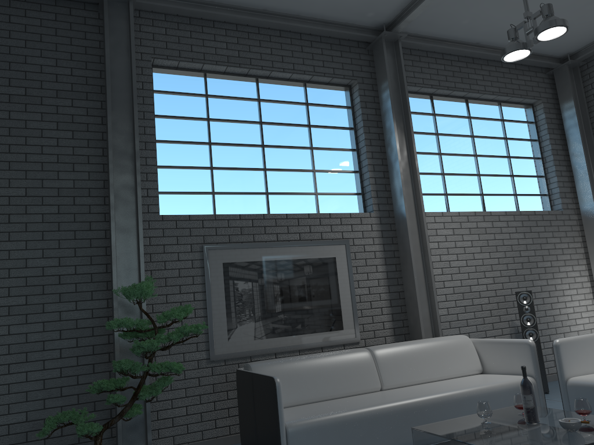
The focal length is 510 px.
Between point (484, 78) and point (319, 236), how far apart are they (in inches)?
125

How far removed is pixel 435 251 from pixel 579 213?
2389 mm

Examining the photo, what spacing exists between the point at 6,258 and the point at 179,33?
256cm

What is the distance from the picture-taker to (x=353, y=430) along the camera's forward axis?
3340mm

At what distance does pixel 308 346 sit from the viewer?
479 cm

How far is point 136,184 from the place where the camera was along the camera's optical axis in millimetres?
4255

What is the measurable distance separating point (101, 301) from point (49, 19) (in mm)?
2483

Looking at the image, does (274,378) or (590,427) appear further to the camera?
(274,378)

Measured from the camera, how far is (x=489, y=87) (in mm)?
6431

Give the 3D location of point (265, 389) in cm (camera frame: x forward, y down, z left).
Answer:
(336, 109, 21)

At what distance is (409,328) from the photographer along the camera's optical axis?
5.16 metres

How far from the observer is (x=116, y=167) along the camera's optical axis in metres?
4.24

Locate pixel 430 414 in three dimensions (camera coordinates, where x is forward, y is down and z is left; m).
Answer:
(3.59, 1.34, -0.93)

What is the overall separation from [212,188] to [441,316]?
274 cm

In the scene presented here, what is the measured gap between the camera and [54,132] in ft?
14.1

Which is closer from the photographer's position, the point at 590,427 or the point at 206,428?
the point at 590,427

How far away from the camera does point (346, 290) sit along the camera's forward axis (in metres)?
5.07

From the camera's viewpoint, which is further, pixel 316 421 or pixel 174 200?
pixel 174 200

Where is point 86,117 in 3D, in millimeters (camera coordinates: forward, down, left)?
(4429, -902, 1816)

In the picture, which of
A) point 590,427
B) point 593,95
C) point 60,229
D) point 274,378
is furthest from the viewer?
point 593,95

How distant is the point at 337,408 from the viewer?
3.47m

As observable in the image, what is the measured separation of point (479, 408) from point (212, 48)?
3.93m

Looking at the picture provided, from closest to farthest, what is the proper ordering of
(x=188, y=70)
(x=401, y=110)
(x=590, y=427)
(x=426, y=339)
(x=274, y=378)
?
1. (x=590, y=427)
2. (x=274, y=378)
3. (x=426, y=339)
4. (x=188, y=70)
5. (x=401, y=110)
